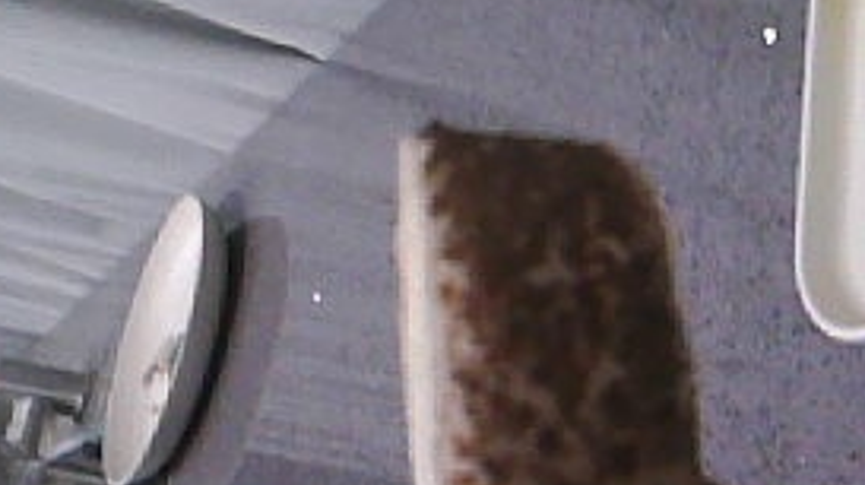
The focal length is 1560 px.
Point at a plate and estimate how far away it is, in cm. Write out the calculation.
Pixel: (172, 315)
Edge pixels: (124, 482), (208, 213)
Size in the image = √((208 - 124)² + (482 - 213)²) = 282 px
Real size ≈ 19.0 cm
Depth = focal length · real size / size in the image = 1560 · 19.0 / 282 = 105.1 cm
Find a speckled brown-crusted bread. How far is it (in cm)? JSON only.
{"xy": [546, 362], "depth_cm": 9.9}
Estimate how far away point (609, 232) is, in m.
0.10
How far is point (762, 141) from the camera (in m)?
0.49
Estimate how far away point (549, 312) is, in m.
0.10
